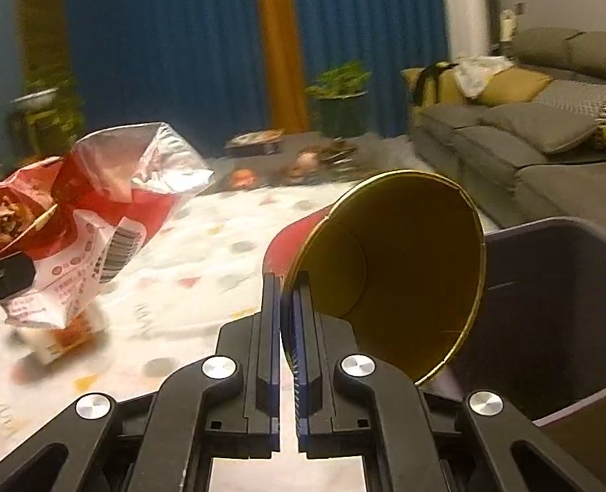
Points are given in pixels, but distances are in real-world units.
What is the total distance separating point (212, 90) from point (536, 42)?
2.43 meters

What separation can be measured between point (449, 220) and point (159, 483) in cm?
12.4

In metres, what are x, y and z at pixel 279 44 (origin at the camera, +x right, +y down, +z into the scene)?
(-0.174, -1.555, 2.903)

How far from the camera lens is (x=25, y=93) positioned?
6.483ft

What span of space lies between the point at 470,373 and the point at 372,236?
0.34 m

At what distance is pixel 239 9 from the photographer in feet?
9.05

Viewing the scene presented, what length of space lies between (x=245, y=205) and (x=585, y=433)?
55.5 centimetres

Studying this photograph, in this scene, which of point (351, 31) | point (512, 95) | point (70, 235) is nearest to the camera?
point (70, 235)

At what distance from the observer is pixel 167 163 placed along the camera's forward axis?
17.8 cm

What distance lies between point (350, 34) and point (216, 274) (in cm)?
300.0

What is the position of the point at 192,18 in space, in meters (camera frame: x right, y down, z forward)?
(-0.857, -1.754, 2.755)

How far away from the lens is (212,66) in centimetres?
294.6

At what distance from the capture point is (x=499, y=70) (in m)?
2.17

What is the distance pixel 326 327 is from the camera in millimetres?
100

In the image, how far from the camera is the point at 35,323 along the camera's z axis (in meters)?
0.15

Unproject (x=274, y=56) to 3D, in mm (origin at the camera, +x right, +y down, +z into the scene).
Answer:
(-218, -1464, 2947)

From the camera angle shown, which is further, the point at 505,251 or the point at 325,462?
the point at 505,251

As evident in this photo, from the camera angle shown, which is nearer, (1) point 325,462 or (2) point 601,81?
(1) point 325,462

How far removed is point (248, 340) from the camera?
95 millimetres

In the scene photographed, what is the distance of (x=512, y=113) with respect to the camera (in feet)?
5.54

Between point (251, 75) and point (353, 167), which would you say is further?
point (251, 75)

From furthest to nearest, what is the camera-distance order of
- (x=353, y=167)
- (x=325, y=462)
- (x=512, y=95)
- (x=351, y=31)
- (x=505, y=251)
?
(x=351, y=31)
(x=512, y=95)
(x=353, y=167)
(x=505, y=251)
(x=325, y=462)

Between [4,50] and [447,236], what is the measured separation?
2838mm
